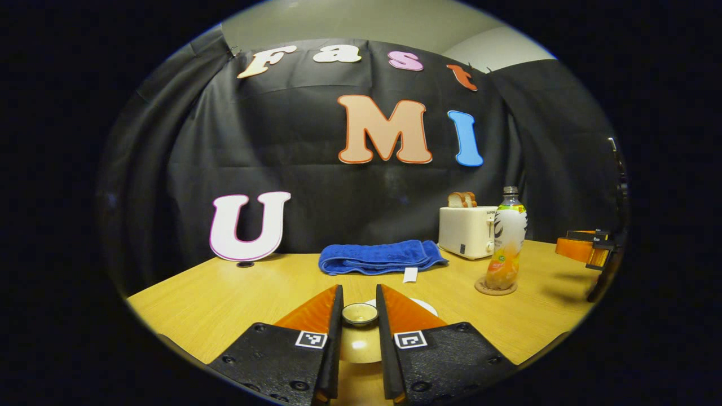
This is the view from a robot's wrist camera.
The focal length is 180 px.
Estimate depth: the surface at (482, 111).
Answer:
about 71.3 centimeters
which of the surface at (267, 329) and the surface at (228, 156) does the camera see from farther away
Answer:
the surface at (228, 156)
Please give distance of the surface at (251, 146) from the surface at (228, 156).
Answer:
about 12.1 centimeters
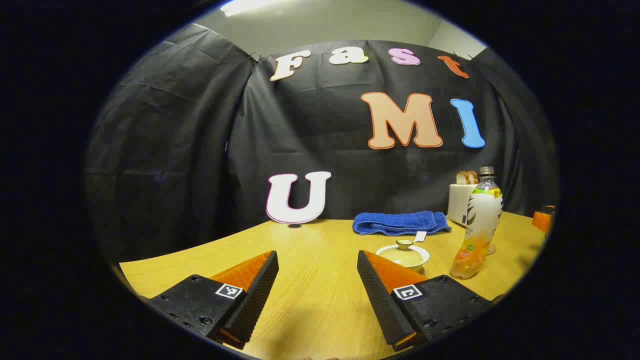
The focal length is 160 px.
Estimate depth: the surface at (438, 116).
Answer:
about 57.7 centimeters
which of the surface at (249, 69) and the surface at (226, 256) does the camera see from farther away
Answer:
the surface at (249, 69)
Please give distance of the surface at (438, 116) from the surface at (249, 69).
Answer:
about 125.0 centimeters
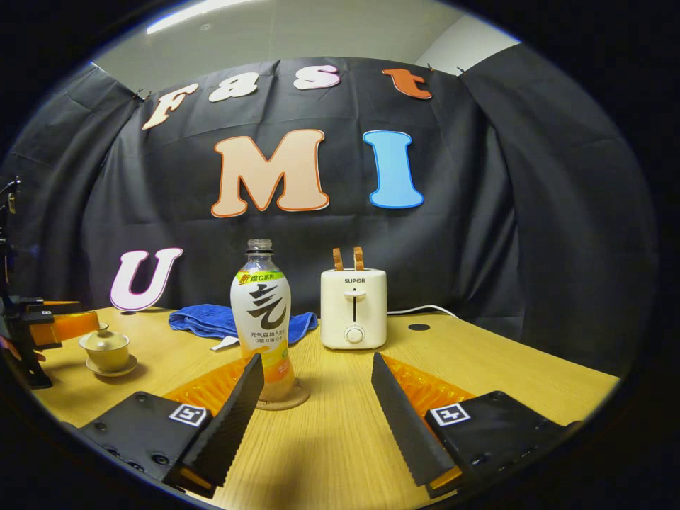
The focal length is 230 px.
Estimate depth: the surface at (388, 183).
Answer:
about 69.0 centimeters
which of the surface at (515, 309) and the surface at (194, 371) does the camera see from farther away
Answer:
the surface at (515, 309)
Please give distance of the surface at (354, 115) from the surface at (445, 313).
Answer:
about 84.7 centimeters
